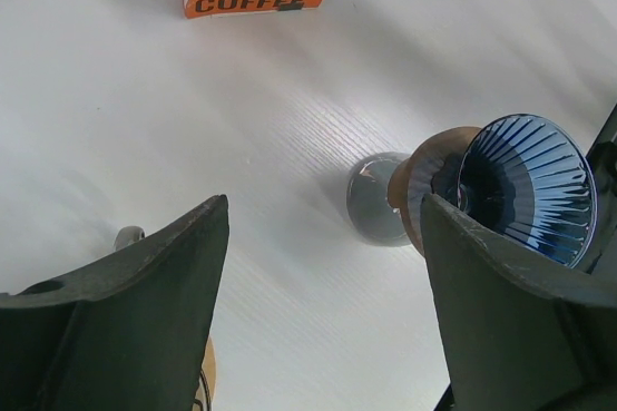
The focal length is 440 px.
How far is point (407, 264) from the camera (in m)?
0.421
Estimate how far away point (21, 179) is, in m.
0.334
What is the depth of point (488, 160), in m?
0.292
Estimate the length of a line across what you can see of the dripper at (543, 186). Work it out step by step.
Physical size ≈ 8.1 cm
Edges: (468, 149), (596, 213)
Size in pixels = sqrt((596 - 468)^2 + (213 - 149)^2) = 143 px
